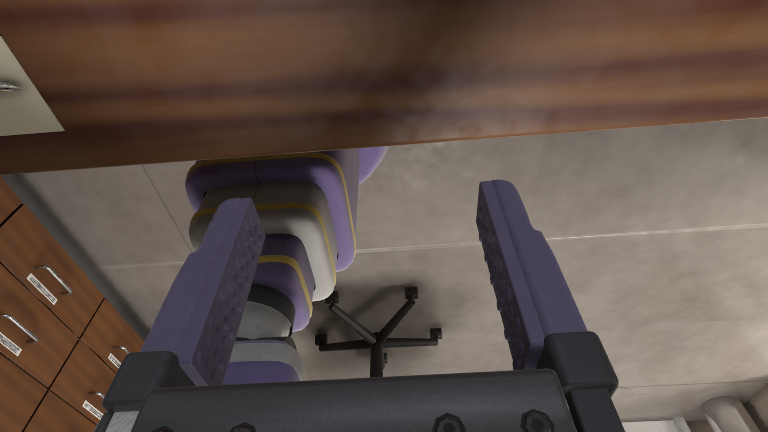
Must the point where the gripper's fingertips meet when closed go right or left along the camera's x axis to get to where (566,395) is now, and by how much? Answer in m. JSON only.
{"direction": "right", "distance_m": 0.039}

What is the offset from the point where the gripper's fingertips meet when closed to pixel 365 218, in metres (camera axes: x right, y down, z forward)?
(-0.058, 0.011, 1.266)

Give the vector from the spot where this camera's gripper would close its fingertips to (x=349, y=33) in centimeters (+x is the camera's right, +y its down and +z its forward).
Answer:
(-1.8, -12.1, 14.6)

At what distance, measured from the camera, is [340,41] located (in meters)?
0.280

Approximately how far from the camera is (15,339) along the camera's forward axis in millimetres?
1150

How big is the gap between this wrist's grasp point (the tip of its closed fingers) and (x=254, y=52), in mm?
208

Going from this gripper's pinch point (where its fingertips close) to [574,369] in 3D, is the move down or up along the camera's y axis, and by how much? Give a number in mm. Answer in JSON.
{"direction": "down", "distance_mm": 30}

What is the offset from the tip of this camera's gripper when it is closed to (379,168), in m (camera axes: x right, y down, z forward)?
(-0.008, -0.144, 1.130)

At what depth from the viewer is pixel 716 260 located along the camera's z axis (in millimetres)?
1558

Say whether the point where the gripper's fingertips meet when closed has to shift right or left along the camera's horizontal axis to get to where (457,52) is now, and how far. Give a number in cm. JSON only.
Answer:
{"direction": "right", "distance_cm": 5.6}

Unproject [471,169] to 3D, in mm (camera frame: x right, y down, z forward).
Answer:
(270, -143, 1266)

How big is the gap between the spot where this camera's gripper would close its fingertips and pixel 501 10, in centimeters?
20.8

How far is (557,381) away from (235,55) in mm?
291

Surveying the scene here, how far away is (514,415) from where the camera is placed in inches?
2.44

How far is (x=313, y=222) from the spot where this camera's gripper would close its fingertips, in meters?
0.482

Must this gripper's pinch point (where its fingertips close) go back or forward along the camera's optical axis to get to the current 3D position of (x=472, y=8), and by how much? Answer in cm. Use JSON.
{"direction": "forward", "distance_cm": 13.7}

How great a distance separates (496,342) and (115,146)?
1.873 m

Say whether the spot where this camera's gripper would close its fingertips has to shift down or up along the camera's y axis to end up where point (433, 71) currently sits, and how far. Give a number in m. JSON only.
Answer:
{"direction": "up", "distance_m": 0.101}

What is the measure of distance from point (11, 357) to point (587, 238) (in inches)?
71.51

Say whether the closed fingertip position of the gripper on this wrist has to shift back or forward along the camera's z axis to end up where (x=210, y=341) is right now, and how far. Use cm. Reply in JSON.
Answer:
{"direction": "back", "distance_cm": 3.8}
